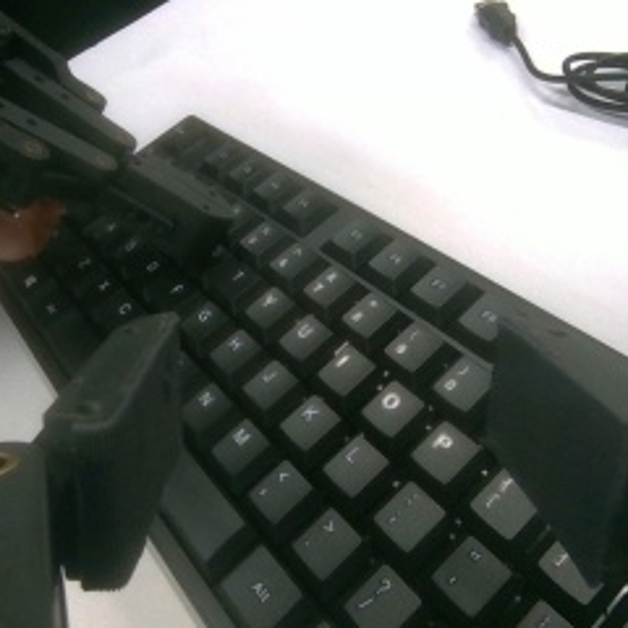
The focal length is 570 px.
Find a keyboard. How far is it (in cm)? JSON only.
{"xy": [349, 516], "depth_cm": 14.8}
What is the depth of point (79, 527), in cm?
6.8
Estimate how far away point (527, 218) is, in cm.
22.0
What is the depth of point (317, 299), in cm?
19.0
